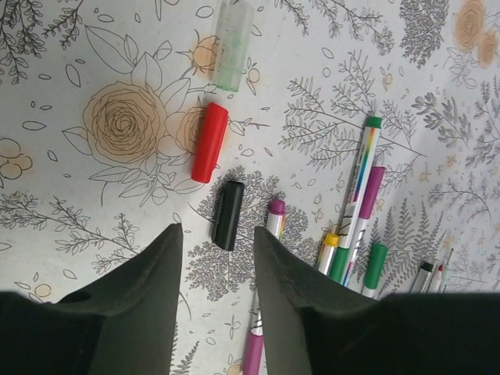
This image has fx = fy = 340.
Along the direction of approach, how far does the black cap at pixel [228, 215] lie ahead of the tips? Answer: Around 3.4 cm to go.
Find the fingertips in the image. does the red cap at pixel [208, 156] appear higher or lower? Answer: The red cap at pixel [208, 156] is higher in the image.
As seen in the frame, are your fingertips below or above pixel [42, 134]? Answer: The fingertips appear below pixel [42, 134] in the frame.
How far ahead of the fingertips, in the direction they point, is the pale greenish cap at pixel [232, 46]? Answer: 8.6 cm in the pointing direction.
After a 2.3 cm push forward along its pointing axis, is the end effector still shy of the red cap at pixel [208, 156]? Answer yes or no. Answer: yes
